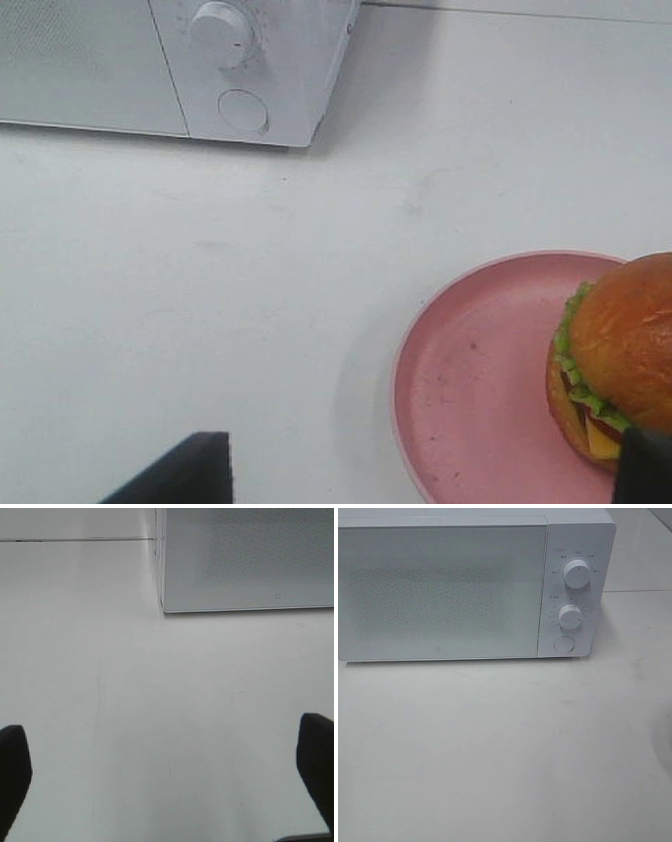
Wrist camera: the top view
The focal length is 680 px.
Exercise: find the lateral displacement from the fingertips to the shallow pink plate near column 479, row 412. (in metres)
0.037 m to the right to line up with the shallow pink plate near column 479, row 412.
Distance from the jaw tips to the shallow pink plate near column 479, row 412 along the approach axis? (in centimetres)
23.8 cm from the fingertips.
